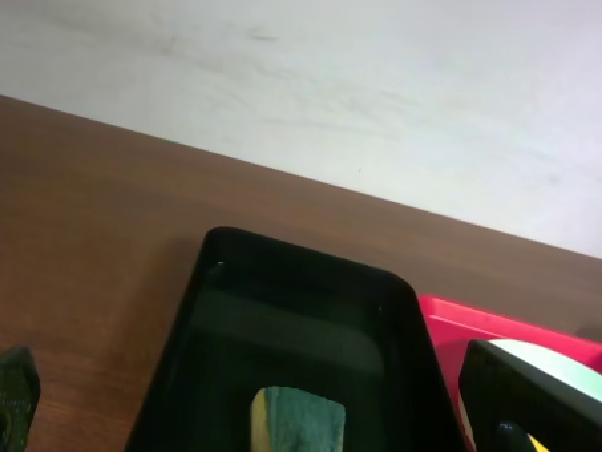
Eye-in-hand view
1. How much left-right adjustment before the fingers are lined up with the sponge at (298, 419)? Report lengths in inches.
Right 1.1 inches
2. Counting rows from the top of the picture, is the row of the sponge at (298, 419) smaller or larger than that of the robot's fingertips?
Larger
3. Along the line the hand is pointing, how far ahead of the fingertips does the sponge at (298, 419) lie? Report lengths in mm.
~99 millimeters
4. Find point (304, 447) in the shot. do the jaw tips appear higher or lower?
Higher
